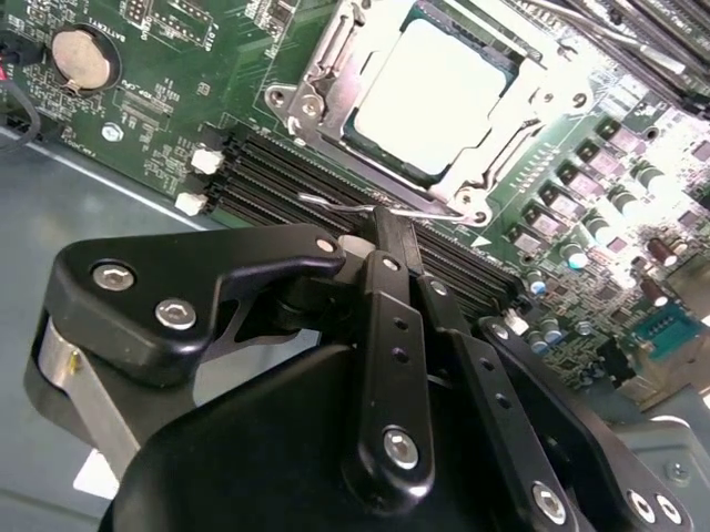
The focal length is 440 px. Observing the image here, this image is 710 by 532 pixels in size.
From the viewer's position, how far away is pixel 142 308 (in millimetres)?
70

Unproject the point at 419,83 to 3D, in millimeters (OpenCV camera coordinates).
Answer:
(23, -61, 149)

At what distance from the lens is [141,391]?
69 mm

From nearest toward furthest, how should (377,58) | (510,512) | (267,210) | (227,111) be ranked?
(510,512)
(377,58)
(227,111)
(267,210)

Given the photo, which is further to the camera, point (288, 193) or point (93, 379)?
point (288, 193)

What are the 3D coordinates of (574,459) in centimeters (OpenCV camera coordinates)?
(4.5, 4.0, 8.9)

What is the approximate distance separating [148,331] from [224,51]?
124 mm

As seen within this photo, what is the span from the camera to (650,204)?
177 mm

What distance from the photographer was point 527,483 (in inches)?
2.58

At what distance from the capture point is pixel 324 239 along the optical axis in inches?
4.56

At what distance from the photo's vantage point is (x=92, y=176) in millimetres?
178

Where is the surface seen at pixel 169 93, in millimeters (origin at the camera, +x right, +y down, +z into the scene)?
(-69, -64, 165)

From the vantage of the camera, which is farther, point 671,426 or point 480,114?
point 671,426

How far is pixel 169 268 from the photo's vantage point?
81 millimetres

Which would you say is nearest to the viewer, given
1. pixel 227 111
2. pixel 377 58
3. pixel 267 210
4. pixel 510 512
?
pixel 510 512

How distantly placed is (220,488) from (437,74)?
0.14 meters

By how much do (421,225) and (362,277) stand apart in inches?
3.19

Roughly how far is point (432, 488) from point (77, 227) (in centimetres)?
17.1

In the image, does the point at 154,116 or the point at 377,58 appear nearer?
the point at 377,58

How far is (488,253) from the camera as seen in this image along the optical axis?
19.5 cm

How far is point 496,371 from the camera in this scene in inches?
3.59

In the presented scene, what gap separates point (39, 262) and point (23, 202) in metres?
0.05

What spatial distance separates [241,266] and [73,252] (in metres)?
0.03
